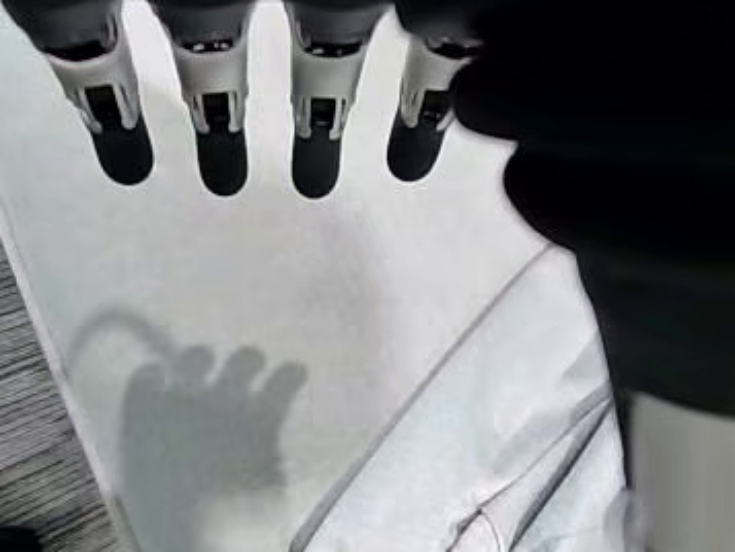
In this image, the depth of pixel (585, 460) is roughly 31.5 cm.
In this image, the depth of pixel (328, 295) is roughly 29.1 cm.
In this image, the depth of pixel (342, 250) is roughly 29.4 cm.
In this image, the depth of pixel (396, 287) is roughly 30.6 cm.
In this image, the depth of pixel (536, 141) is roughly 7.3 cm.
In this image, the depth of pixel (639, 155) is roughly 6.5 cm.
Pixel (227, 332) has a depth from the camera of 27.7 cm.
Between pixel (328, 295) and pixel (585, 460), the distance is 14.8 cm.
